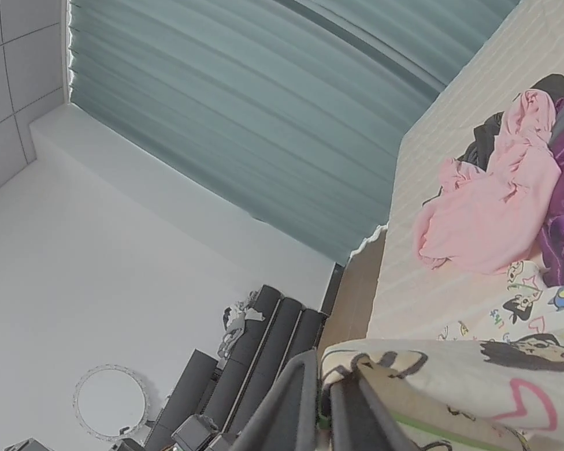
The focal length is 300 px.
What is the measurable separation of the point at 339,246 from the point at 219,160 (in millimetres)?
1145

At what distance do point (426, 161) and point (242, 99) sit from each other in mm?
1251

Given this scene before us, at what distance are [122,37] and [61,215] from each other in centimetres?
147.0

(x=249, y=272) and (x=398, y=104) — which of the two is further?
(x=249, y=272)

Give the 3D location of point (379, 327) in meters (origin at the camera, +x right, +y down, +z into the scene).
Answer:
(0.229, 0.247, 0.671)

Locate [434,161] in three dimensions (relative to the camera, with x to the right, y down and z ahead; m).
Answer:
(0.474, -0.197, 0.844)

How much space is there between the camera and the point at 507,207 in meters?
0.358

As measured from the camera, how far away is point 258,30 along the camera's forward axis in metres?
1.413

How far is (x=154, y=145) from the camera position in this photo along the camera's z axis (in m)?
2.302

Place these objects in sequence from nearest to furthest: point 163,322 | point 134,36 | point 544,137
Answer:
point 544,137 < point 134,36 < point 163,322

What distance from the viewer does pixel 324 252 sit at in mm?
2443

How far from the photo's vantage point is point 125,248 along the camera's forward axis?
2264mm

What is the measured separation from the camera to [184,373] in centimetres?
168.3

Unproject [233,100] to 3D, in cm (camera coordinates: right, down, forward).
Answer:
(-31.4, -77.8, 177.7)

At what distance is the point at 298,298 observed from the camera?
2.223 metres

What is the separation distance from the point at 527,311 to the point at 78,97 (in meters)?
3.157

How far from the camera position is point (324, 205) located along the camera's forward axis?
2.124 metres

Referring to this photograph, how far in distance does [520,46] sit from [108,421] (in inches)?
106.87

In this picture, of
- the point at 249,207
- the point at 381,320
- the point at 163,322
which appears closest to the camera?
the point at 381,320

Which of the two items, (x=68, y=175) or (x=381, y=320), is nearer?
(x=381, y=320)

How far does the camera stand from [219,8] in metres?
1.388

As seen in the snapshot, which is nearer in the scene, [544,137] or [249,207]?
[544,137]

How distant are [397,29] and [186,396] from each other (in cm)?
225.8
